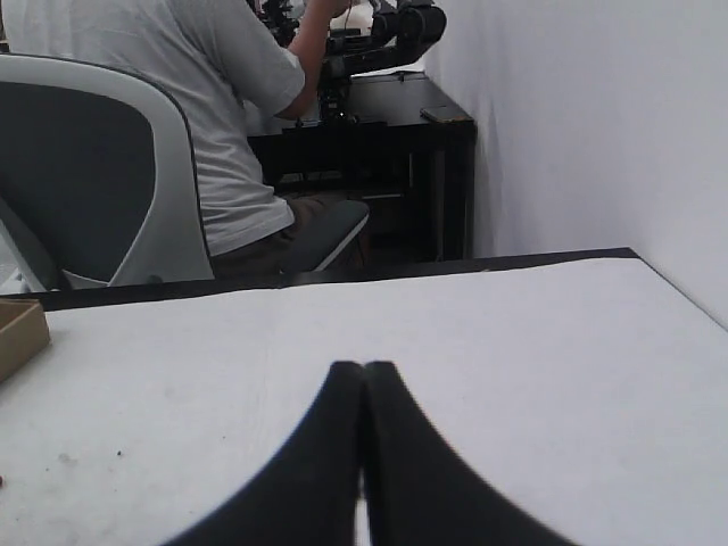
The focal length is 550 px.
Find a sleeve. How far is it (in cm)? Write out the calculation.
Pixel: (264, 73)
Edge pixels: (216, 68), (264, 25)
Size in the image = √((264 - 216)² + (68 - 25)²) = 64 px
Actual size ≈ 10.7 cm
Depth = focal length · actual size / size in the image = 550 · 10.7 / 64 = 92.0 cm
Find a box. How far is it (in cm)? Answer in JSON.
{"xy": [24, 327], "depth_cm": 49.3}
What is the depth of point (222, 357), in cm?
48.5
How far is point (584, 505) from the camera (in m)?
0.328
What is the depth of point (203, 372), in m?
0.468
